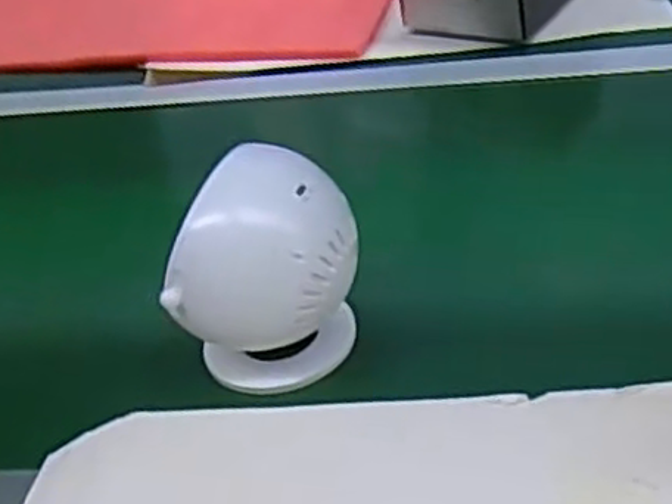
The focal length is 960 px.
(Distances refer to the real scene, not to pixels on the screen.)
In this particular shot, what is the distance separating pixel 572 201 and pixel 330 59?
0.468m

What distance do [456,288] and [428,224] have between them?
93 mm

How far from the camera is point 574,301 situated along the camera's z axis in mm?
1217

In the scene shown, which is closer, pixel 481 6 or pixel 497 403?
pixel 497 403

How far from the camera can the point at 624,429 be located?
17.79 inches

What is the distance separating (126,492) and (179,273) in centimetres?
10.9

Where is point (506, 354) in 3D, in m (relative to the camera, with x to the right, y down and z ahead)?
(0.229, 0.135, 1.246)

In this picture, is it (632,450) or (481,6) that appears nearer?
(632,450)

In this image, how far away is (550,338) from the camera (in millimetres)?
1227

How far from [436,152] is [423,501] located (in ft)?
2.819

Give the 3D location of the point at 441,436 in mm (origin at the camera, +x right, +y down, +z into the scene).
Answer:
(54, 91, 468)

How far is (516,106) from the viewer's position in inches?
47.87

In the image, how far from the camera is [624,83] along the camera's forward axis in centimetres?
115.6

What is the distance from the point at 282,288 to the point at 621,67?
472mm

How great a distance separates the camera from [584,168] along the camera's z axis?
1.197 m

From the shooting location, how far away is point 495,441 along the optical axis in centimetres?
46.0

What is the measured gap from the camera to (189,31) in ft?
3.180

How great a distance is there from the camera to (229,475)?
0.477 meters

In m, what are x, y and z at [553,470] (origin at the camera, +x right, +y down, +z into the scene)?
(0.103, 0.103, 0.440)

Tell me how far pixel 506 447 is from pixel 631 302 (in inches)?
31.04
